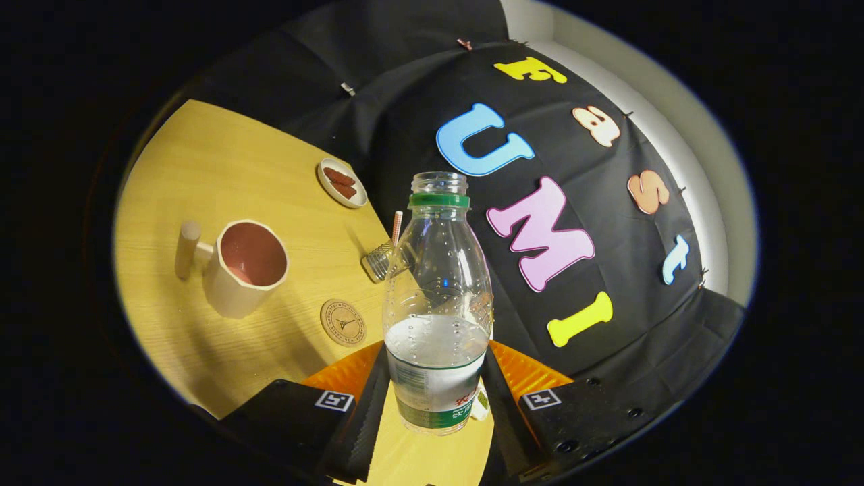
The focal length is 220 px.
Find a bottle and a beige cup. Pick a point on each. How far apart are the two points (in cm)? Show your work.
Bottle: at (439, 285), depth ≈ 9.7 cm
Beige cup: at (247, 265), depth ≈ 18.1 cm
Offset in the image plane ≈ 21.5 cm
Depth offset = 18.1 − 9.7 = 8.4 cm
Straight-line distance = √(offset in the image plane² + depth offset²) = √(21.5² + 8.4²) = 23.1 cm
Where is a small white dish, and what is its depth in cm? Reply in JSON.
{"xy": [358, 198], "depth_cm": 70.2}
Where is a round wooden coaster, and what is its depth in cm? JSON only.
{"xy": [343, 322], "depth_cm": 29.6}
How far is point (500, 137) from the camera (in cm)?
66.7
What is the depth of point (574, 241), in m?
0.63
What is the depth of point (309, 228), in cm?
40.4
